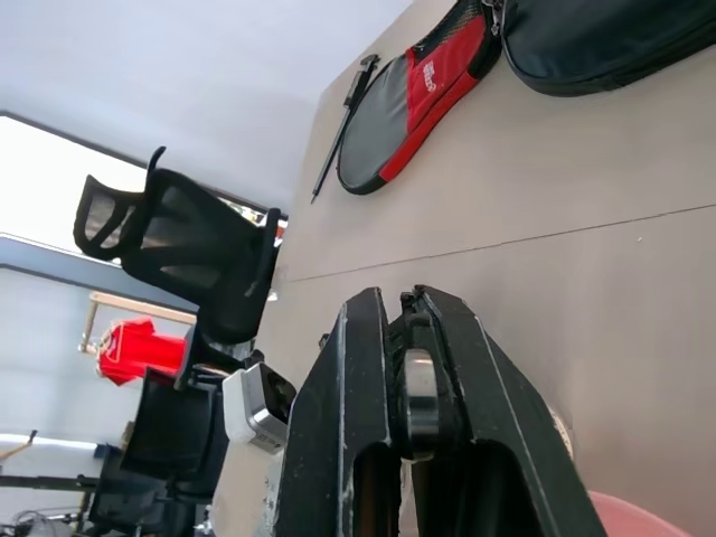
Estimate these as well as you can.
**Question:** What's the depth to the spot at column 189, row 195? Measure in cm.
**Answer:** 108.0

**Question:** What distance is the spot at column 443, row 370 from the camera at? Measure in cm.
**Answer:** 6.7

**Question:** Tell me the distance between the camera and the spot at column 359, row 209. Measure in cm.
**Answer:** 56.3

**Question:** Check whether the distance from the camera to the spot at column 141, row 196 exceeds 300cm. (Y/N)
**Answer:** N

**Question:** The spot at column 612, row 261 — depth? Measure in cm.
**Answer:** 25.4

